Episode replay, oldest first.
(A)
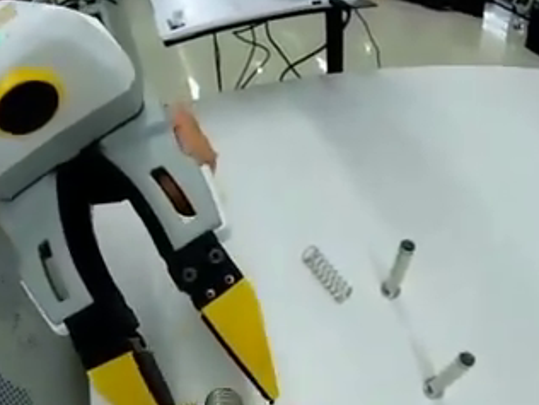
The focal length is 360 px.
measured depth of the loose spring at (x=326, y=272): 28.6 cm
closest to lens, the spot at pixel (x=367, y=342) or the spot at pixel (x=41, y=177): the spot at pixel (x=41, y=177)
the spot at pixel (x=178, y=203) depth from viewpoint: 13.7 cm
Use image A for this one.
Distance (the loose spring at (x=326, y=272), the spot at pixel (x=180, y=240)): 18.0 cm
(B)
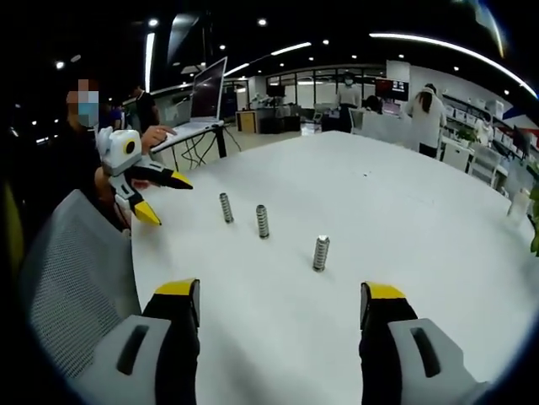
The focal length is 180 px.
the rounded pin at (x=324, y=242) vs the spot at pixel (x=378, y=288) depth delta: 11.2 cm
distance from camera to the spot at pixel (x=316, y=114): 525.3 cm
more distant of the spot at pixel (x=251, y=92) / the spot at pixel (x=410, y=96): the spot at pixel (x=251, y=92)
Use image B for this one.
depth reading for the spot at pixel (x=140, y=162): 25.8 cm
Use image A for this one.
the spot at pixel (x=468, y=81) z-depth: 56.6 cm
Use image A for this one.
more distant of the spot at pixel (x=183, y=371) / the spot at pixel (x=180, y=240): the spot at pixel (x=183, y=371)
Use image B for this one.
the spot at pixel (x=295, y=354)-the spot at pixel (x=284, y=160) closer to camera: the spot at pixel (x=295, y=354)
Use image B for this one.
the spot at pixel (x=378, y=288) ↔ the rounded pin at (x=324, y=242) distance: 11.2 cm
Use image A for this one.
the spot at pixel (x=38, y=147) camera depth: 10.9 cm
